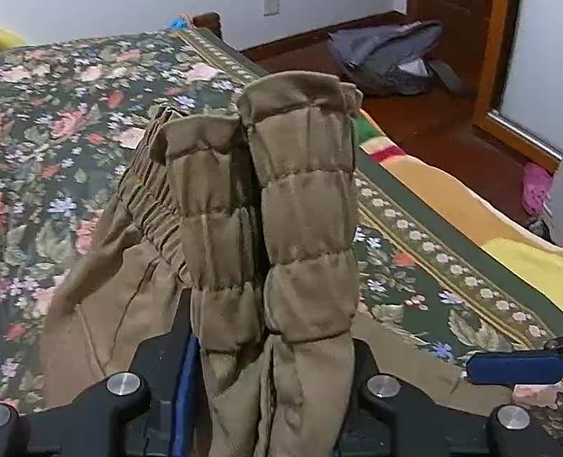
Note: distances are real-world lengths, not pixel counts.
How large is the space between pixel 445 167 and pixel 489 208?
94.9 cm

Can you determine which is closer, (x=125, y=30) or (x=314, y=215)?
(x=314, y=215)

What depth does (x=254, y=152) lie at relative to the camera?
8.7 centimetres

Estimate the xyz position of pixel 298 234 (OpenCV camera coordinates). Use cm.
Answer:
(0.3, 0.1, 8.6)

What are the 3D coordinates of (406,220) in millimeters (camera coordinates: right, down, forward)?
(123, -7, 414)

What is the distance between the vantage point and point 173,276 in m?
0.142

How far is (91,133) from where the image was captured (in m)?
0.460

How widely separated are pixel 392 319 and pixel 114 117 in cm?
39.2

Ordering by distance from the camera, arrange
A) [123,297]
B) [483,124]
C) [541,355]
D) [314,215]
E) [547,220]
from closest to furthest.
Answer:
[314,215], [123,297], [541,355], [547,220], [483,124]

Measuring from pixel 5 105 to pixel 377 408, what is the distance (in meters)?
0.718

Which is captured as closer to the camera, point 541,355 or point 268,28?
point 541,355

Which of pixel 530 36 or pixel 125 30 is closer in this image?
pixel 530 36

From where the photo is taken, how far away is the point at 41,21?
1.252 meters

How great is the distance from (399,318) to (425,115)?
138.0cm

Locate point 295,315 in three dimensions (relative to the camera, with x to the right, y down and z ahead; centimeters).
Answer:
(0.3, 1.8, 8.8)

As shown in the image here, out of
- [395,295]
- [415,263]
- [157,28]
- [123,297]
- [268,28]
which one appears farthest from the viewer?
[268,28]

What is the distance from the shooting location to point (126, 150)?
448 millimetres

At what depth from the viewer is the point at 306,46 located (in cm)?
200.8

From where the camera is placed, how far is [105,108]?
553 millimetres

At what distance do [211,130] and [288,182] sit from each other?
19 mm

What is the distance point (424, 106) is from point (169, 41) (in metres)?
1.169

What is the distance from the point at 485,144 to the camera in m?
1.388

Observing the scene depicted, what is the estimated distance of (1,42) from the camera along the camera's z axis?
1.189m
